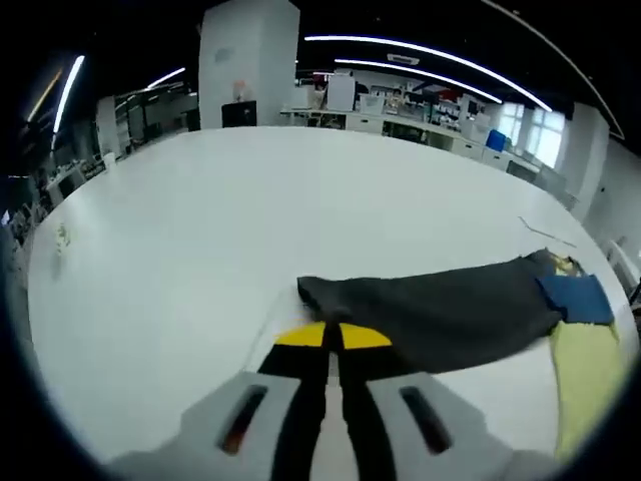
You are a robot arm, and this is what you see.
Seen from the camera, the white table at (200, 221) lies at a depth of 25.7 cm.
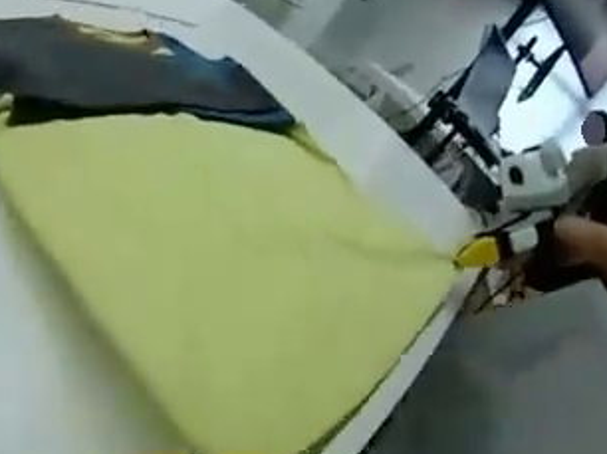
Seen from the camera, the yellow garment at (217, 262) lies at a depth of 23.5 cm.
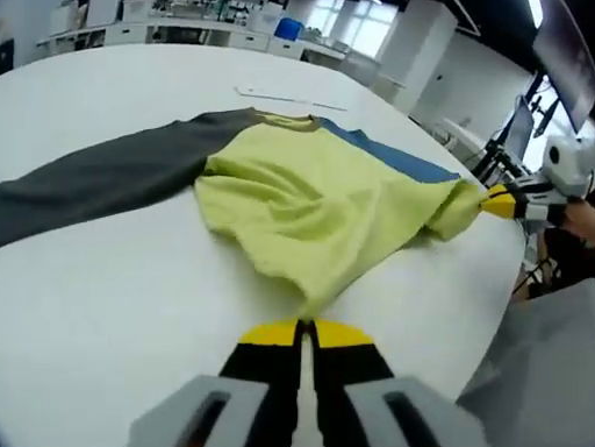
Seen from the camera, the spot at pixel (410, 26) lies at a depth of 303.2 cm.
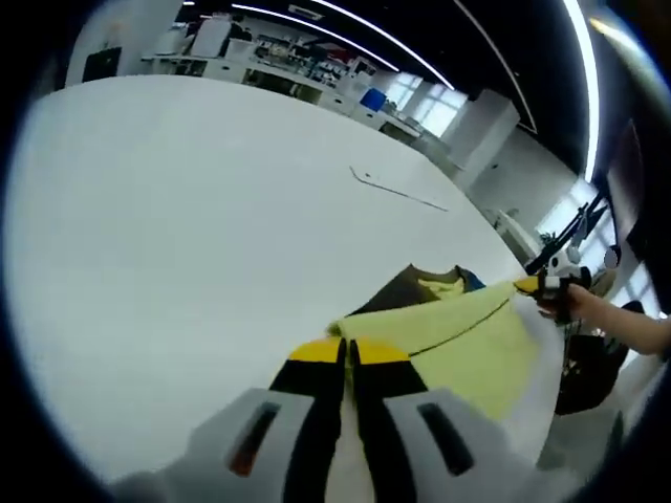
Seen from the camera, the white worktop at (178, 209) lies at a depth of 15.7 cm.
